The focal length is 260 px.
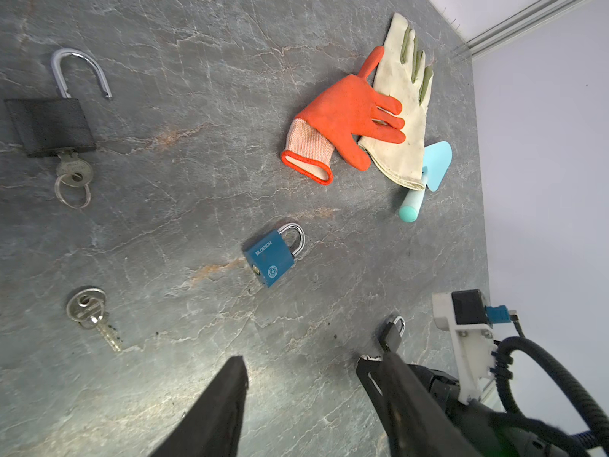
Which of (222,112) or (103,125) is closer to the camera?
(103,125)

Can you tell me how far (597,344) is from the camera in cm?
49.5

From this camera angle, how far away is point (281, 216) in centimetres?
25.6

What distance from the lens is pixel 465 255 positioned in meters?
0.526

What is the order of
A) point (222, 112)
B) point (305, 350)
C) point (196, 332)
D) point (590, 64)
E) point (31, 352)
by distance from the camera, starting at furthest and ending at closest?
point (590, 64)
point (305, 350)
point (222, 112)
point (196, 332)
point (31, 352)

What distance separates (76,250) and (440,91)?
1.972 feet

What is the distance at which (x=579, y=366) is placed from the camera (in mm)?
511

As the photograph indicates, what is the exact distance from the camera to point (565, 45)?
539 millimetres

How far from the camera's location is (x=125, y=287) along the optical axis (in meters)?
0.176

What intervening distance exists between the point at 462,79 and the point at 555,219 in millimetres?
354

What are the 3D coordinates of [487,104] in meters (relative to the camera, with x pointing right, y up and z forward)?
(0.464, 0.293, 0.636)

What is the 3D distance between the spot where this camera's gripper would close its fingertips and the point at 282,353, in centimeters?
16.6

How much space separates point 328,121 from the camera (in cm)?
26.0

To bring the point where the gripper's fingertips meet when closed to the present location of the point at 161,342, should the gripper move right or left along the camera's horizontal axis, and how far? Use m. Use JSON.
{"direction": "left", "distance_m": 0.103}

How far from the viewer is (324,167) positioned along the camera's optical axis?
0.860 feet

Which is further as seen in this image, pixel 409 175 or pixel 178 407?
pixel 409 175

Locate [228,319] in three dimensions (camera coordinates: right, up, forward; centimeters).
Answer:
(-6.3, -7.1, 21.6)

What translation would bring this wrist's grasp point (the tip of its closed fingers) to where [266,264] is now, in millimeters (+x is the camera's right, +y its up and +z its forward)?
(-34, 21, 130)

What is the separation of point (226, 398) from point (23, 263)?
157 mm

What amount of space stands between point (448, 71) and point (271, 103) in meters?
0.481

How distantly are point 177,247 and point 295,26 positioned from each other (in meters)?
0.253

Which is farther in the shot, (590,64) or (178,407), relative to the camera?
(590,64)

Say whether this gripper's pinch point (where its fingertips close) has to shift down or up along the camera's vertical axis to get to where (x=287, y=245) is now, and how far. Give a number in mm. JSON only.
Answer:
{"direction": "up", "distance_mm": 34}

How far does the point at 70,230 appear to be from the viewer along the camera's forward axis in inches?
6.34

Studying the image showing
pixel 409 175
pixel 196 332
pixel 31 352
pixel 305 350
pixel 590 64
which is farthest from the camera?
pixel 590 64

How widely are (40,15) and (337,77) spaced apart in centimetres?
26.3

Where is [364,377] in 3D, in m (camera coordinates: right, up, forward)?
(0.065, -0.152, 0.280)
